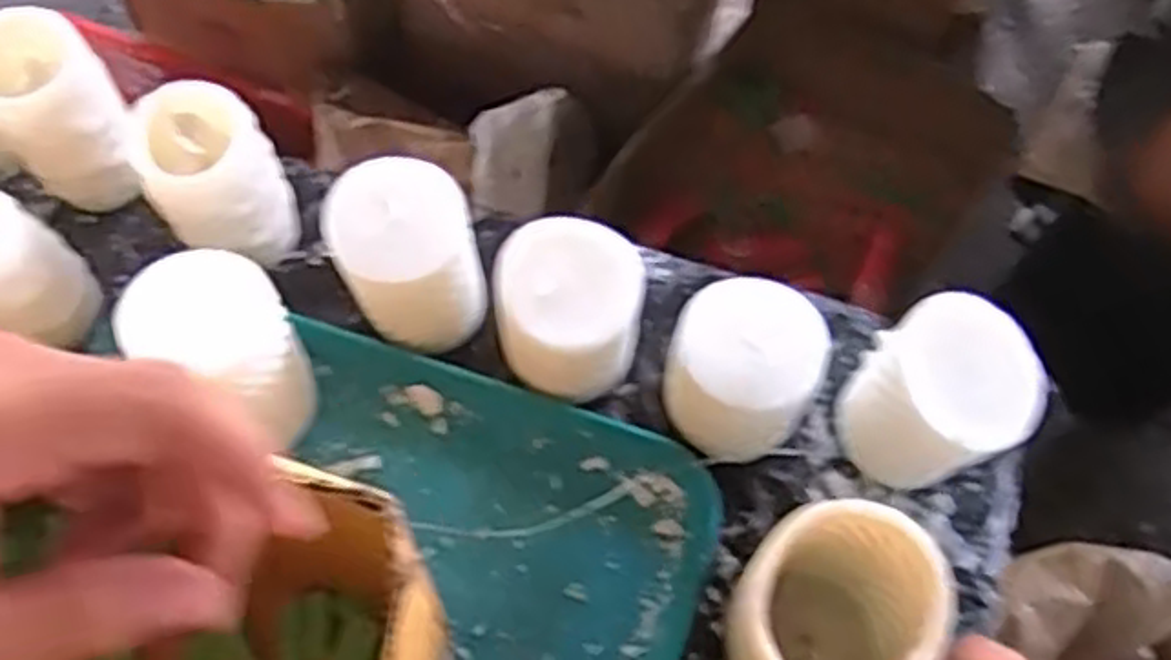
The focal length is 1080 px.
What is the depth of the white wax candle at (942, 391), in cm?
55.2
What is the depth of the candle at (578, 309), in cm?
55.4
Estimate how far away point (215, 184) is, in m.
0.546
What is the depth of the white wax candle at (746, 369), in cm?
55.3
